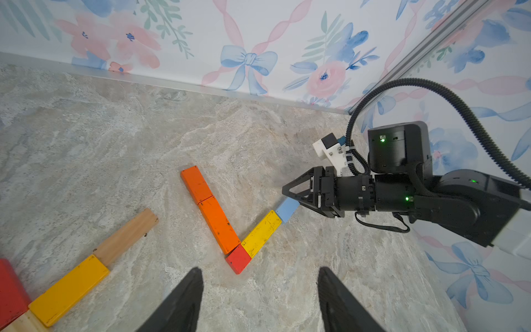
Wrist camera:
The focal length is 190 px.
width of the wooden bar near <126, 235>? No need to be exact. Around 27 mm
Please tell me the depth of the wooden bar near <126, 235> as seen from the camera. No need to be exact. Around 246 mm
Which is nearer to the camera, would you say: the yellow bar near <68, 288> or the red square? The yellow bar
